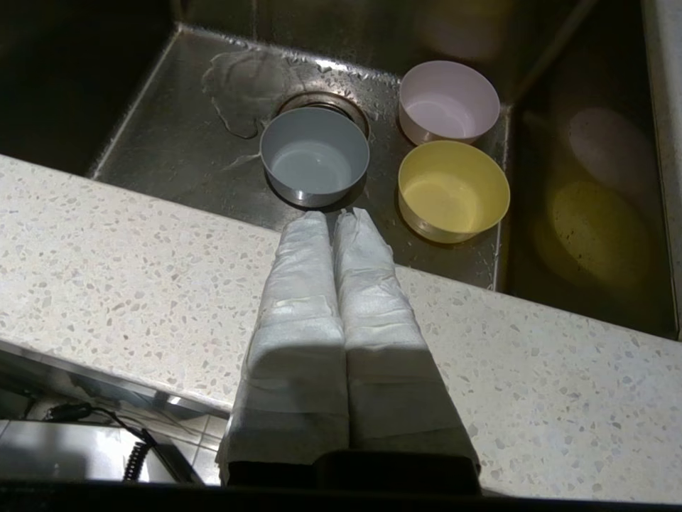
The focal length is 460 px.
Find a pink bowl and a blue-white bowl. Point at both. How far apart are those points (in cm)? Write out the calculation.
Pink bowl: at (449, 99), depth ≈ 47.9 cm
Blue-white bowl: at (315, 155), depth ≈ 46.8 cm
Gap across the image ≈ 15.4 cm
Depth gap = 47.9 − 46.8 = 1.1 cm
Total distance = √(gap across the image² + depth gap²) = √(15.4² + 1.1²) = 15.4 cm
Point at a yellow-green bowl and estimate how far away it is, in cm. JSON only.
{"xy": [452, 188], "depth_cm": 43.1}
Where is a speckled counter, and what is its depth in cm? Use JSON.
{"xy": [40, 242], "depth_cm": 23.7}
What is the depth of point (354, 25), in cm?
48.2
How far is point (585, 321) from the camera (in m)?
0.229
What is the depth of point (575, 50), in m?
0.403
